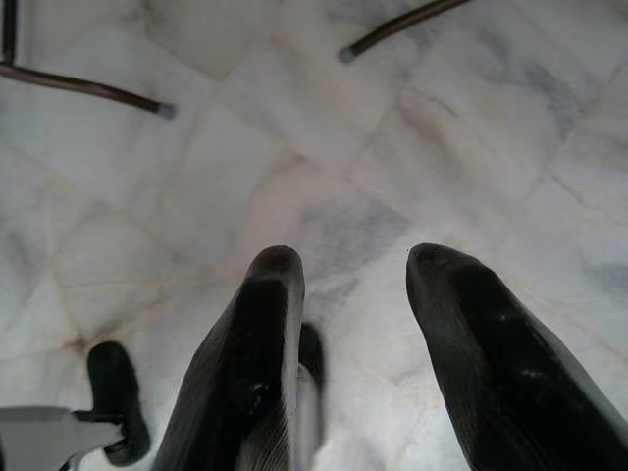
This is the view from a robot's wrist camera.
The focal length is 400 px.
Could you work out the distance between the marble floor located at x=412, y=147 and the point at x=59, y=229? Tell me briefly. Straight line: 624 mm.
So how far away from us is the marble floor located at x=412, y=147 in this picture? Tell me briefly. Around 675 mm.
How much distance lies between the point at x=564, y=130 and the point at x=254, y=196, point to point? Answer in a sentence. The distance is about 542 mm.
